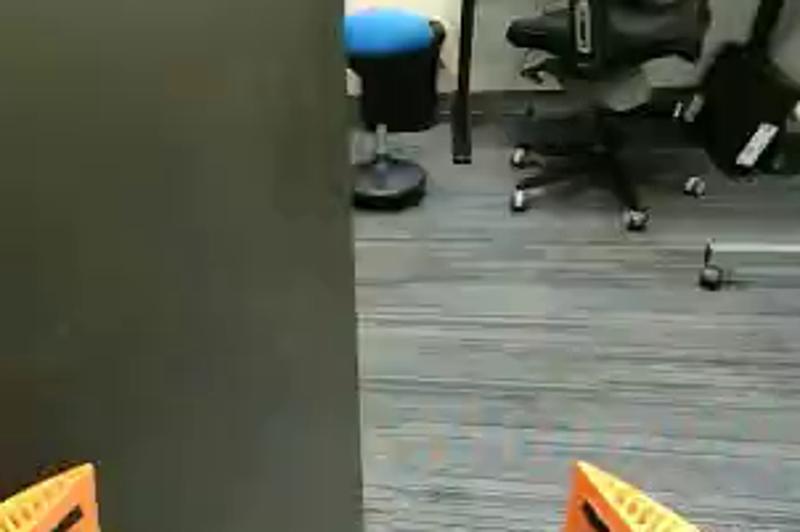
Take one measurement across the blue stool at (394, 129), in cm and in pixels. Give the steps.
Actual size ≈ 60.5 cm
Opposite edges: (394, 11), (394, 207)
Size in the image = 207 - 11 = 196 px
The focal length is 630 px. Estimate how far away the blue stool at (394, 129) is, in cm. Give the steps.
Depth = focal length · actual size / size in the image = 630 · 60.5 / 196 = 194.5 cm
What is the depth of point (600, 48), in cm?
176.9
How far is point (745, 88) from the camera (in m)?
2.237
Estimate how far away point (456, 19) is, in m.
2.676
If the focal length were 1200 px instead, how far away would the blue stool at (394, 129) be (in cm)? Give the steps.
Depth = focal length · actual size / size in the image = 1200 · 60.5 / 196 = 370.4 cm
